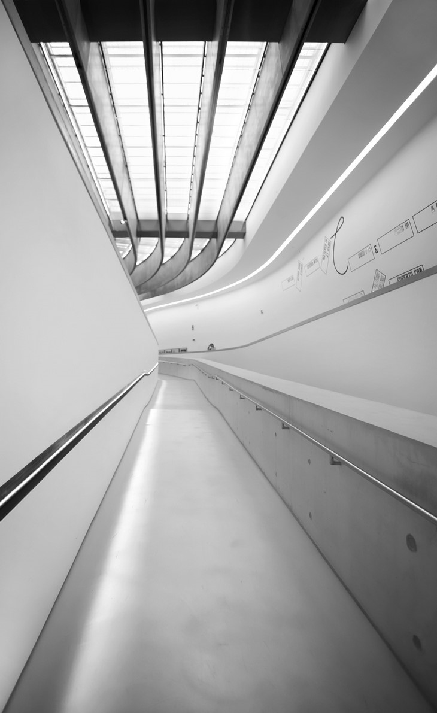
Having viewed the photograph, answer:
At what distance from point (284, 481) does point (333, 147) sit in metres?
4.12

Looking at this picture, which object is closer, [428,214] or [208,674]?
[208,674]

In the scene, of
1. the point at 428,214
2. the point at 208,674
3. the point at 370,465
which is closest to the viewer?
the point at 208,674

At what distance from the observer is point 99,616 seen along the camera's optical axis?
1.64 metres

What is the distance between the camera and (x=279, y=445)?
3.01 metres

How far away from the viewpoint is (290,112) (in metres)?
5.30

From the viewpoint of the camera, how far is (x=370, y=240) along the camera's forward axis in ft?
17.9

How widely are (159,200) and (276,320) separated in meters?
5.10

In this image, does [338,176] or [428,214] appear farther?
[338,176]

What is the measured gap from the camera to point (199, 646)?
148 centimetres

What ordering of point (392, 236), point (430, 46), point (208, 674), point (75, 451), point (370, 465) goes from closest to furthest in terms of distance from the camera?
1. point (208, 674)
2. point (370, 465)
3. point (75, 451)
4. point (430, 46)
5. point (392, 236)

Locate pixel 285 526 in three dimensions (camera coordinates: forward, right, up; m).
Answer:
(2.49, 0.43, -1.10)

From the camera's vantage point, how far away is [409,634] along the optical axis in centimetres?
131

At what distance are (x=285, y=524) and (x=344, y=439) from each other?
0.94 m

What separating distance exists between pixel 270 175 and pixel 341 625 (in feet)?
22.3

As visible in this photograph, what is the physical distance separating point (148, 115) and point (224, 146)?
1.35 meters

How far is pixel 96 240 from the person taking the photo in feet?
9.44

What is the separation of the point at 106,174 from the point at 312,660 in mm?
7754

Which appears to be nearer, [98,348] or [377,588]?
[377,588]

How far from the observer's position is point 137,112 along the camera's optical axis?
17.4 feet

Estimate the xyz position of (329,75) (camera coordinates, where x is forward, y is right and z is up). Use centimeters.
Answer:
(400, 116, 293)

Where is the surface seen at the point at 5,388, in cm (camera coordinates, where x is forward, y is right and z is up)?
(131, -73, -11)

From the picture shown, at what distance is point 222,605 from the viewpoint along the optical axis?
1.73 m
